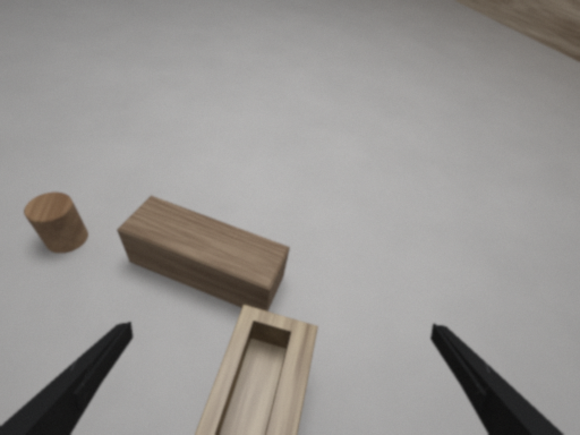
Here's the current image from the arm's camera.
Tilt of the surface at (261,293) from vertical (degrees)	0°
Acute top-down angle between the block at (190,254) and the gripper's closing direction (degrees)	20°
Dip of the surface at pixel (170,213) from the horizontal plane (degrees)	0°
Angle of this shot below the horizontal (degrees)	47°
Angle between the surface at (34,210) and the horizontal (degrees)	0°
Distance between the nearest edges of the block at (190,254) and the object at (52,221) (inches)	1.4 inches
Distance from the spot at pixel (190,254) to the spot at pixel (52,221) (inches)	3.3 inches
